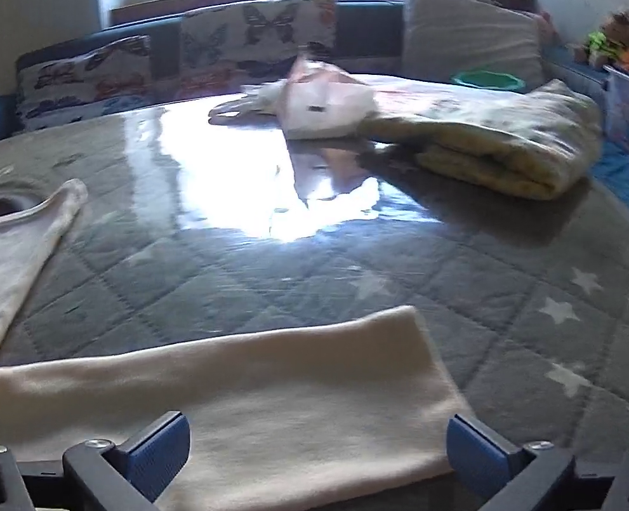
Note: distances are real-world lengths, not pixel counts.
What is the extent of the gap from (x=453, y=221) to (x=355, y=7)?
1748mm

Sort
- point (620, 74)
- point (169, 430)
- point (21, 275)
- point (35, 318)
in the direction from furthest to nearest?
point (620, 74) → point (21, 275) → point (35, 318) → point (169, 430)

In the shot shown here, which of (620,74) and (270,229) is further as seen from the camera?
(620,74)

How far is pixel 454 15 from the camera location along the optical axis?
1685 mm

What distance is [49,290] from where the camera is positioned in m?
0.255

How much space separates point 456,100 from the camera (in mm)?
465

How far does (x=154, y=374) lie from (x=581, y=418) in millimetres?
179

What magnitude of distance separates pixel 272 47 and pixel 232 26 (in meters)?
0.179

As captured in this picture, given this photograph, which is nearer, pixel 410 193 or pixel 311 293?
pixel 311 293

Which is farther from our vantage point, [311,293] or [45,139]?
[45,139]

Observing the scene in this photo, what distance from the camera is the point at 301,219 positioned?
0.304 m

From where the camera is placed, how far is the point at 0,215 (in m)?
0.362

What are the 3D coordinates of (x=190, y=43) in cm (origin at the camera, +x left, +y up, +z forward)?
(48.4, 84.1, 167.2)

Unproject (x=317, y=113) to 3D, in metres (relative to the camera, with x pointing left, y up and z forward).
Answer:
(-0.002, 0.127, 0.409)

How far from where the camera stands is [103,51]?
1619 millimetres

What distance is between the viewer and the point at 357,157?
1.282 feet

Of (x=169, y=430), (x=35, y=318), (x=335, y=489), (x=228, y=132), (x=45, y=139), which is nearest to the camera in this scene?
(x=169, y=430)

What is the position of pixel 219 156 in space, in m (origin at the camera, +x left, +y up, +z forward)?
(0.085, 0.089, 0.409)

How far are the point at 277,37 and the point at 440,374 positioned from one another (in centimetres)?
175.7

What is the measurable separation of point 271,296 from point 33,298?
150 mm

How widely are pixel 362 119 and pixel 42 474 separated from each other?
1.249ft

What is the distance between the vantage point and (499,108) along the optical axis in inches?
15.81

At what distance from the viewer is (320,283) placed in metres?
0.248
